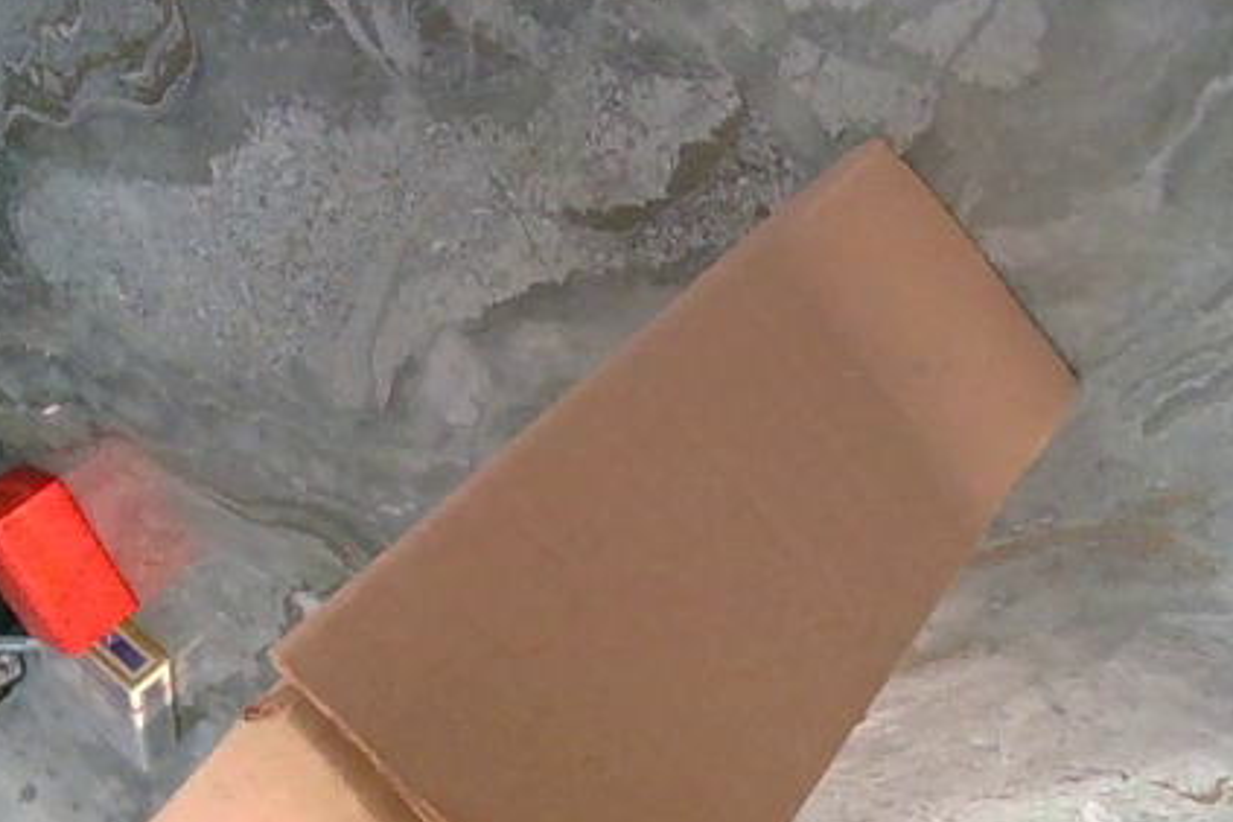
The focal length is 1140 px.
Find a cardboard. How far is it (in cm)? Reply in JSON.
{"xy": [590, 686], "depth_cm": 9.3}
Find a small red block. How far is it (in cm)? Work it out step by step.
Location: (27, 531)
Opposite edges: (2, 589), (91, 529)
Apparent size = √((91 − 2)² + (589 − 529)²) = 107 px
Physical size ≈ 3.5 cm
Distance from the camera = focal length × physical size / apparent size = 1140 × 3.5 / 107 = 37.3 cm
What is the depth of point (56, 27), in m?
0.23
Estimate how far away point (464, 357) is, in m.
0.22
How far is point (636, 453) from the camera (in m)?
0.10
